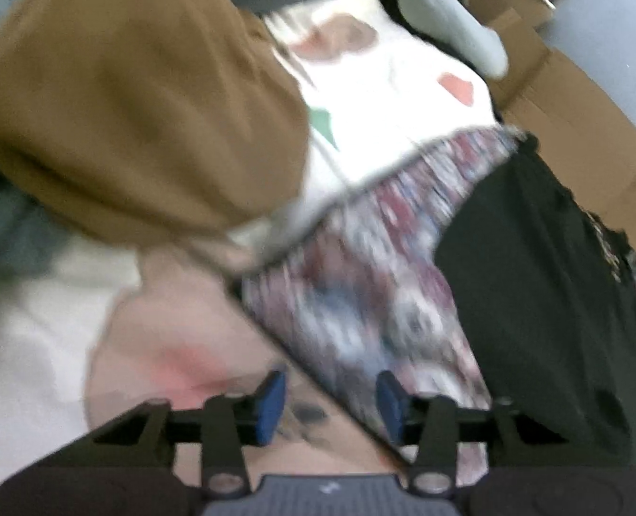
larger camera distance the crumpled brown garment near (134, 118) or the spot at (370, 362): the spot at (370, 362)
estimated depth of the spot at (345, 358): 0.175 m
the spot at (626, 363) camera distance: 0.288 m
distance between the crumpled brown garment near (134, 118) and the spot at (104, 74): 0.027 m
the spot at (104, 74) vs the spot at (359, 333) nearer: the spot at (104, 74)
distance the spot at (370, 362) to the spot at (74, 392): 0.149 m
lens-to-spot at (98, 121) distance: 0.119 m
